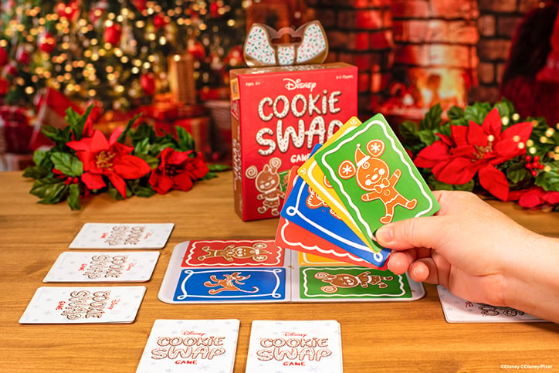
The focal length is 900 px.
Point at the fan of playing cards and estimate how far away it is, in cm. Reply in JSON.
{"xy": [353, 194], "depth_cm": 64.2}
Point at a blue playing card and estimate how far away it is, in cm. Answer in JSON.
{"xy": [231, 285], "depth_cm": 64.6}
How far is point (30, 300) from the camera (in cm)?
63.1
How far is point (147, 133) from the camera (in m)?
0.867
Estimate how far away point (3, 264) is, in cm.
68.3
